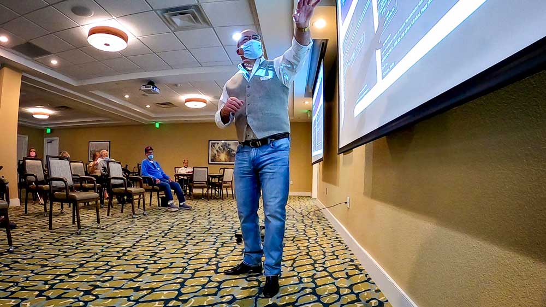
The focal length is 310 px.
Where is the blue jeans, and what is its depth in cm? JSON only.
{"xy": [275, 199], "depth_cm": 192.4}
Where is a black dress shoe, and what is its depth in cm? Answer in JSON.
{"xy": [243, 269], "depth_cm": 216.3}
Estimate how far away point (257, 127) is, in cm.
195.3
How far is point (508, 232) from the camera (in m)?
1.209
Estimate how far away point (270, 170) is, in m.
1.937
